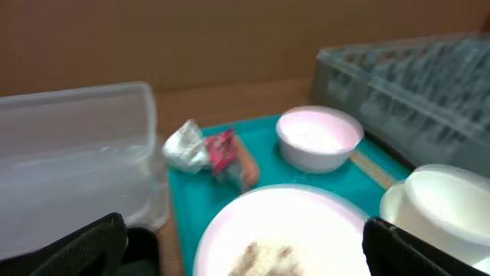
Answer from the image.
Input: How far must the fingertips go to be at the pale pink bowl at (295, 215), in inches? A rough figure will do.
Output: approx 8 inches
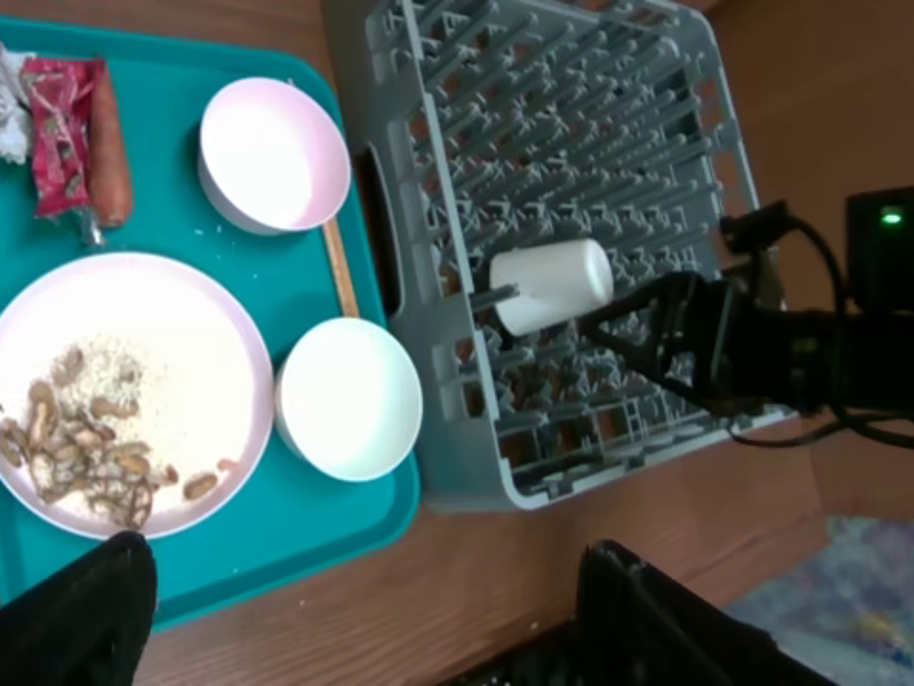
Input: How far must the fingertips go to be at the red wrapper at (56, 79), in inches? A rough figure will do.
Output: approx 17 inches
